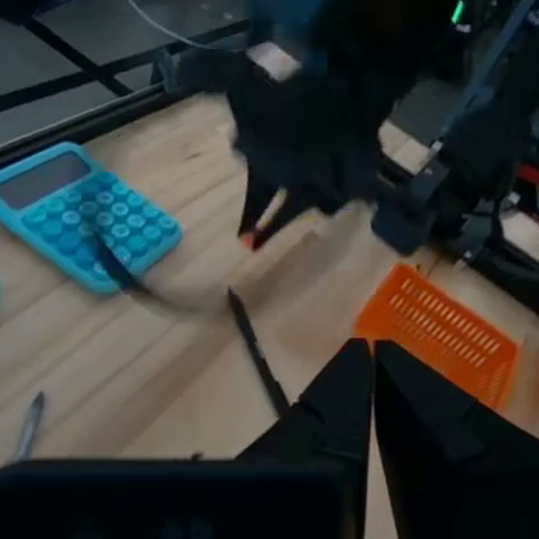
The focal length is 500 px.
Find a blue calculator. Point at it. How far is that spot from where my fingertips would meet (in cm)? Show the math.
Where the fingertips would meet: at (376, 367), depth ≈ 11.0 cm
Blue calculator: at (59, 200), depth ≈ 45.4 cm
Ahead = object depth - fingertip depth = 45.4 - 11.0 = 34.4 cm
Right of the fingertips ≈ -25.9 cm
Down from the fingertips ≈ -9.3 cm
Distance = sqrt(ahead^2 + right^2 + down^2) = sqrt(34.4^2 + (-25.9)^2 + (-9.3)^2) = 44.1 cm
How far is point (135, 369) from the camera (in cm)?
40.9
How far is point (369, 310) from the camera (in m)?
0.48
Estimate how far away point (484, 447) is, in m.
0.06
